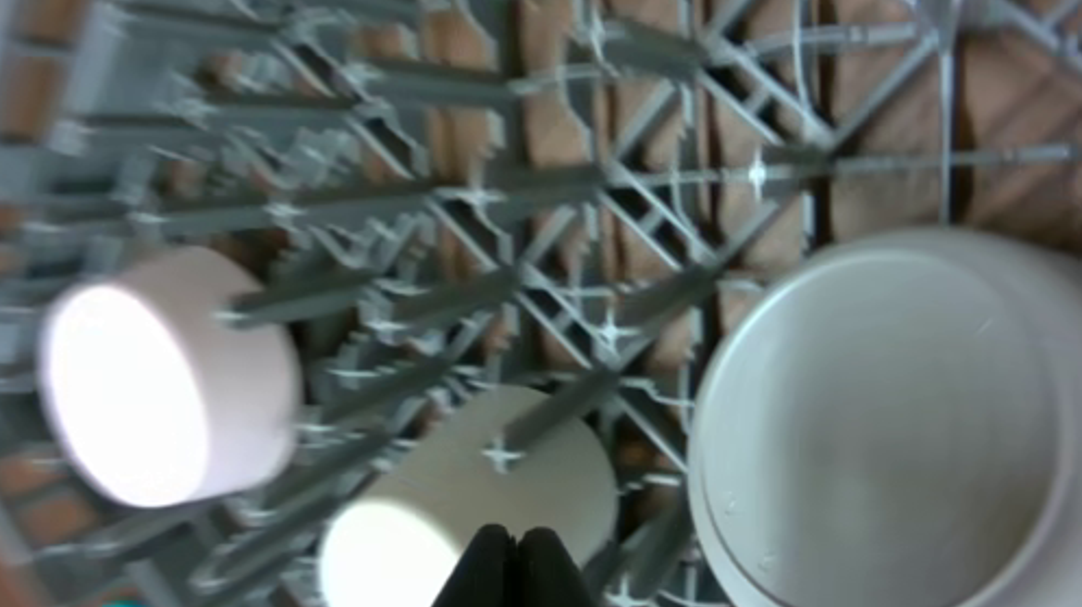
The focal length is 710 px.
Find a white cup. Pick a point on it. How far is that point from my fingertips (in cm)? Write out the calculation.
Where the fingertips would meet: at (512, 565), depth ≈ 9.5 cm
White cup: at (168, 388), depth ≈ 27.7 cm
Forward = object depth - fingertip depth = 27.7 - 9.5 = 18.2 cm
Right of the fingertips ≈ -13.6 cm
Down from the fingertips ≈ -0.2 cm
Distance = √(forward² + right² + down²) = √(18.2² + (-13.6)² + (-0.2)²) = 22.7 cm
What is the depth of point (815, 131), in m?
0.22
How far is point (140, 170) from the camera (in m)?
0.38
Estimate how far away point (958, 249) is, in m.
0.15
